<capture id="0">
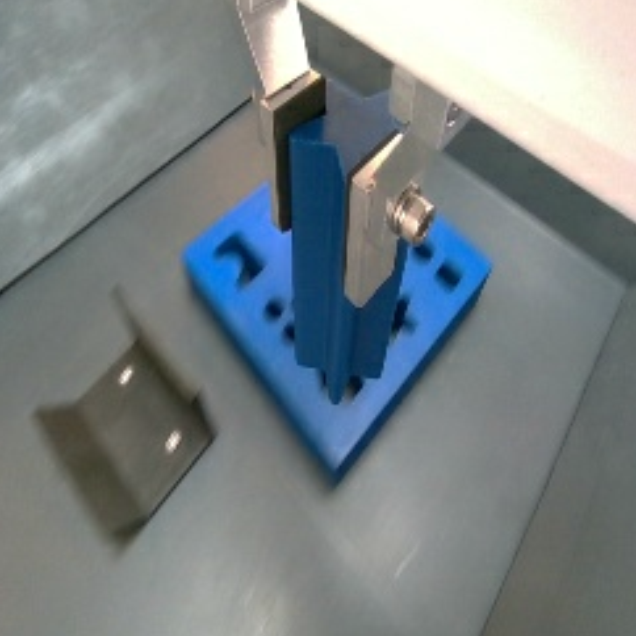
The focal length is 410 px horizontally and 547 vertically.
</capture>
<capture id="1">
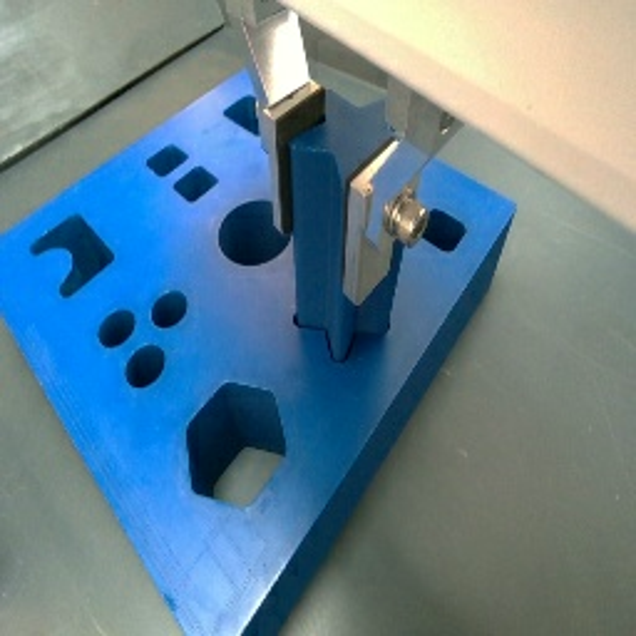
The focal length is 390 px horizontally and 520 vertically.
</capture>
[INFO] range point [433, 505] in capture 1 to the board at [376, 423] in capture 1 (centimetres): 6
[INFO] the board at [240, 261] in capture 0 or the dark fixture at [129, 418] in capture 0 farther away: board
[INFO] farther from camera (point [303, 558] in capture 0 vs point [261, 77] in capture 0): point [303, 558] in capture 0
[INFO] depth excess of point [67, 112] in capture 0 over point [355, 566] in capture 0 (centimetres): 13
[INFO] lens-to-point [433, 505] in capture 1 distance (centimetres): 19
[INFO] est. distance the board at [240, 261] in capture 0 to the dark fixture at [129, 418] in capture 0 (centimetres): 17
